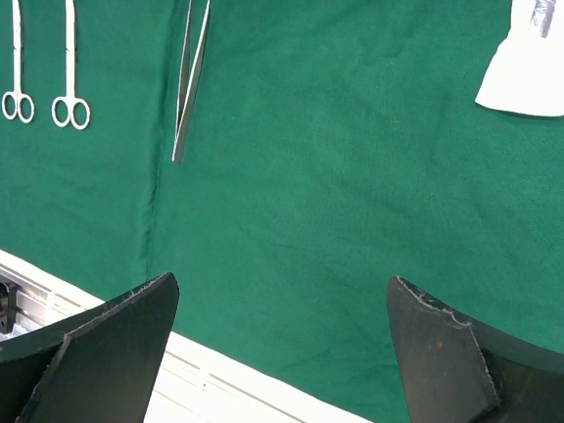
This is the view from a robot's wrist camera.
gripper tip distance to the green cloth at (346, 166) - 14.6 centimeters
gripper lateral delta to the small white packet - 14.2 centimeters to the right
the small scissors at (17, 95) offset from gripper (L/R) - 29.4 centimeters to the left
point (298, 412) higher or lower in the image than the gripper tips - lower
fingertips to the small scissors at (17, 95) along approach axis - 29.2 centimeters
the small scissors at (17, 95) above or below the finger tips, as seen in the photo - above
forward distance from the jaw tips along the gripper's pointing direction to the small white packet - 12.7 centimeters
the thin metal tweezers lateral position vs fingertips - 8.3 centimeters to the left
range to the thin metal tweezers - 31.3 centimeters
